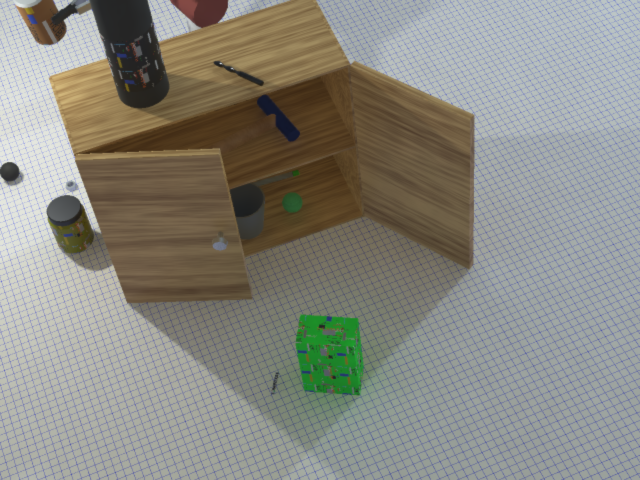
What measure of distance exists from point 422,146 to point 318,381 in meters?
0.447

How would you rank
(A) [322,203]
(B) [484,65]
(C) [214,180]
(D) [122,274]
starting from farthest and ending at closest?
(B) [484,65] → (A) [322,203] → (D) [122,274] → (C) [214,180]

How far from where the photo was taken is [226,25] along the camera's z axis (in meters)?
2.291

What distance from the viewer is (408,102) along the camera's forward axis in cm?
217.9

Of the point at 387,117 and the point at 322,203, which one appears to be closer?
the point at 387,117

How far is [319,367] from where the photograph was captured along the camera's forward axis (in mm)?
2243

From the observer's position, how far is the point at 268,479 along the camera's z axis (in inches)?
87.42

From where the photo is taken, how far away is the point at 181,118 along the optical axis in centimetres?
216.7

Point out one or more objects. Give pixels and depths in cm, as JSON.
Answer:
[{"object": "jar", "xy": [70, 224], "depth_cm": 247.8}]

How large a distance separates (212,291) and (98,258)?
263 millimetres

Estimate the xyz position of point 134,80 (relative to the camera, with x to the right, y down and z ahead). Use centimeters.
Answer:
(-30.3, -26.1, 213.6)

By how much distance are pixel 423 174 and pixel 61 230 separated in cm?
70.4

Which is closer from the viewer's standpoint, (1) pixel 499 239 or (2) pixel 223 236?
(2) pixel 223 236

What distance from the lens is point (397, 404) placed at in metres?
2.285

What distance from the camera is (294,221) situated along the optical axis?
2543 mm

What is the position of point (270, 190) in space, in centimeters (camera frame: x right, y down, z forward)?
(-9.8, -9.8, 259.5)

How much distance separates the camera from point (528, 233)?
8.144 feet

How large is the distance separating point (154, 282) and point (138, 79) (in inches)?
17.15
